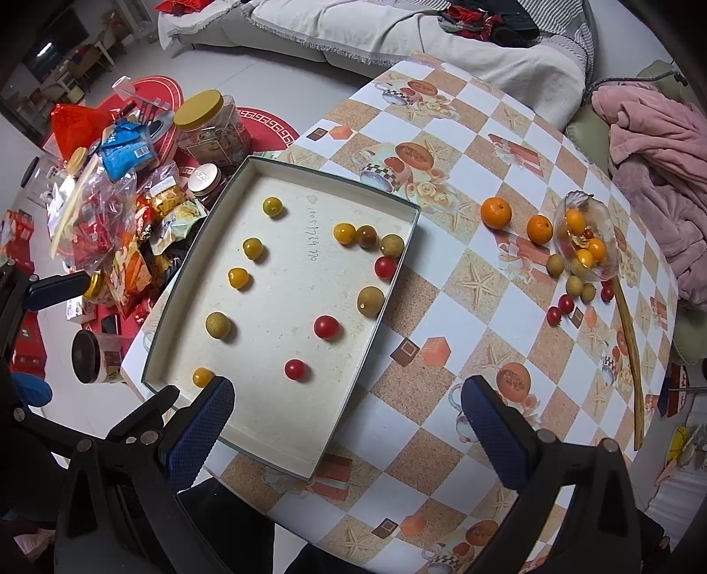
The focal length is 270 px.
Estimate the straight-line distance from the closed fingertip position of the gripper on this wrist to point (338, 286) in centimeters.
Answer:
15.7

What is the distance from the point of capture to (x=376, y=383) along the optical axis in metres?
0.263

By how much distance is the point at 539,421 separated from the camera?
244 millimetres

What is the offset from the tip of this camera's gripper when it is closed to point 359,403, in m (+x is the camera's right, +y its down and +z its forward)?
(0.011, 0.066, 0.130)

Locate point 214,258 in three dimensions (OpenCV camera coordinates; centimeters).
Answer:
(-15.3, -5.0, 28.6)

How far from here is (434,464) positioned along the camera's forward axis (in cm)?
24.3

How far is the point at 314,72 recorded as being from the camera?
1063 millimetres

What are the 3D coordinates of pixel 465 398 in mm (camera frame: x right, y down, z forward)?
(52, 42, 106)

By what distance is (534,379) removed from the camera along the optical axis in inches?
10.03

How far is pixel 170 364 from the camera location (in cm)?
26.5

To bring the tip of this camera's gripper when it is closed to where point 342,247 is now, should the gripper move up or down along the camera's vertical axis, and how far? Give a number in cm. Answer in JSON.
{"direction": "up", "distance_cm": 9.4}

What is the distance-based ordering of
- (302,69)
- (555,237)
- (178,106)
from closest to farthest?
1. (555,237)
2. (178,106)
3. (302,69)

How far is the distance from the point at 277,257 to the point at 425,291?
161 mm

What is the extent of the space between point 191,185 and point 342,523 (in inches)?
24.27

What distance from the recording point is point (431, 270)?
0.283 meters

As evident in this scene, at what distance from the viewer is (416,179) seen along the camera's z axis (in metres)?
0.305

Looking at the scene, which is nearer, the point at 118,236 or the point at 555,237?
the point at 555,237

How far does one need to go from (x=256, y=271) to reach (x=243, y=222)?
0.067m

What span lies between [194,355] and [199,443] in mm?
223

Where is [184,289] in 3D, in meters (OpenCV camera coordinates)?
(-0.179, -0.013, 0.263)

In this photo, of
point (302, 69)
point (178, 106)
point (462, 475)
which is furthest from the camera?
point (302, 69)

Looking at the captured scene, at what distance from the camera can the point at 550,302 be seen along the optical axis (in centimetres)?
27.1

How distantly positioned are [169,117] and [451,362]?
86.4cm

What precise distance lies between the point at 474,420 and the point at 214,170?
0.576 metres

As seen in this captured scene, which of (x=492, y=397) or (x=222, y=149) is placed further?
(x=222, y=149)

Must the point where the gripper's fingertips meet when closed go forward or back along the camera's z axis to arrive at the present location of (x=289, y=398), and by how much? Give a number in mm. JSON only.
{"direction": "forward", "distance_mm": 128}
